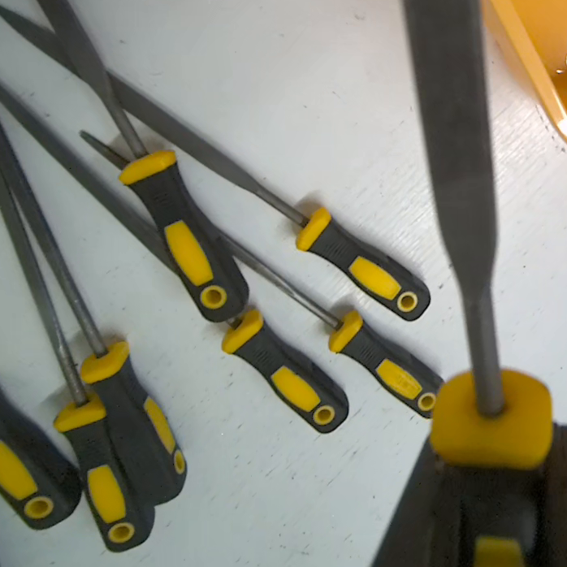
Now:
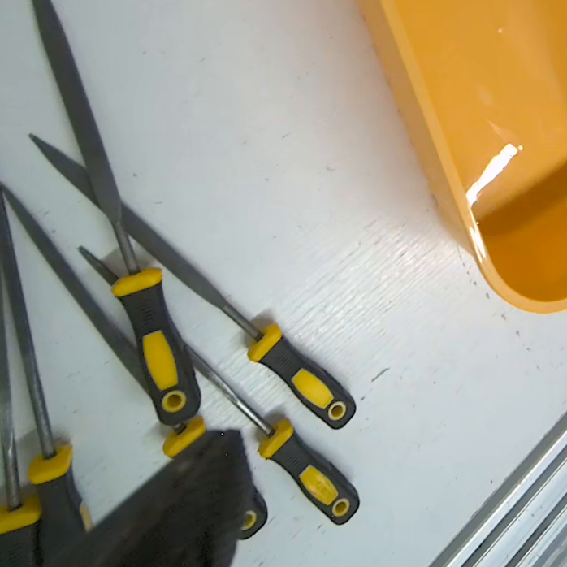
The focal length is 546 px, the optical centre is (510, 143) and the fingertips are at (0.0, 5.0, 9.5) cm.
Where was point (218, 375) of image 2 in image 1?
[267, 267]
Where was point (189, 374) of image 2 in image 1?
[228, 267]
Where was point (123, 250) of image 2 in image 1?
[122, 131]
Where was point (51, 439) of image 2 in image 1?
[99, 338]
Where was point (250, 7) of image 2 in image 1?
out of view
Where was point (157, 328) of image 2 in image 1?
[178, 218]
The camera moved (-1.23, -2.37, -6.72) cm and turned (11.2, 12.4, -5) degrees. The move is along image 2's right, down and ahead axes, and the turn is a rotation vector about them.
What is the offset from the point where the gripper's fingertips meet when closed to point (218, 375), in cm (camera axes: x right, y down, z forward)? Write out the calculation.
Match in image 1: (267, 267)
Lens distortion: small
With the camera's turn undone = (267, 267) rotated by (-11.2, -12.4, 5) degrees = (65, 381)
Parallax in x = 65 - 218 = -153 px
Pixels from centre = 65 - 510 = -445 px
Depth = (focal length * move right - pixels from centre * move ahead) / parallax = (546 * (-1.23) - (-445) * (-6.72)) / (-153) = (-671.58 - 2990.4) / (-153) = -3661.98 / (-153) = 23.9 cm
Right of the camera ~ -12.8 cm
Down from the camera ~ 9.6 cm
From the fingertips = (right, down, depth) - fingertips = (-12.8, 9.6, 23.9) - (0.0, 5.0, 9.5) = (-12.8, 4.6, 14.4) cm
Would closing now pinch that exact spot? no
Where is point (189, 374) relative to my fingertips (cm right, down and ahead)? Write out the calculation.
Match in image 1: (228, 267)
Lens distortion: small
With the camera's turn undone = (228, 267) rotated by (-11.2, -12.4, 5) degrees = (10, 380)
Parallax in x = 10 - 189 = -179 px
Pixels from centre = 10 - 510 = -500 px
Depth = (focal length * move right - pixels from centre * move ahead) / parallax = (546 * (-1.23) - (-500) * (-6.72)) / (-179) = (-671.58 - 3360) / (-179) = -4031.58 / (-179) = 22.5 cm
Right of the camera ~ -13.2 cm
Down from the camera ~ 9.0 cm
From the fingertips = (right, down, depth) - fingertips = (-13.2, 9.0, 22.5) - (0.0, 5.0, 9.5) = (-13.2, 4.0, 13.0) cm
Would closing now pinch that exact spot? no
